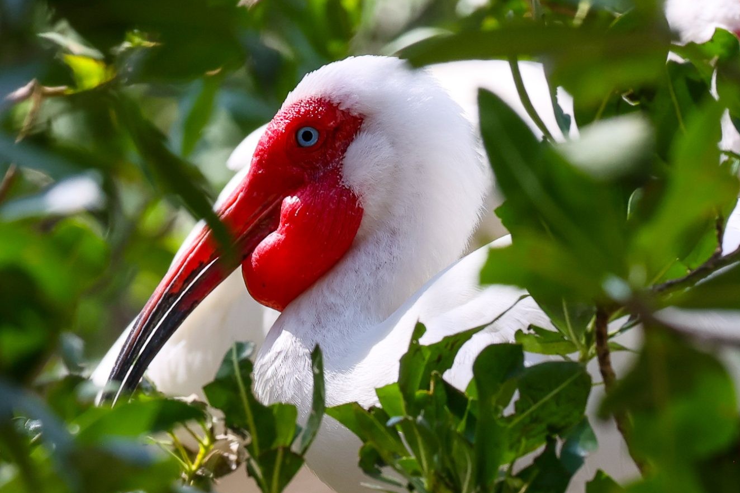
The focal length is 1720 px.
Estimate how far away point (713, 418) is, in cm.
54.3
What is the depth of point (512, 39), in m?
0.520
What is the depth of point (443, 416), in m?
0.655
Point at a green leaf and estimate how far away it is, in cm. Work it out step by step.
Position in the image: (553, 194)
Endpoints: (479, 96), (624, 272)
Span in the image = sqrt((624 - 479)^2 + (272 - 96)^2) = 228 px
Actual span: about 7.2 cm
Distance from the camera = focal length * actual span / span in the image = 1720 * 7.2 / 228 = 54.3 cm
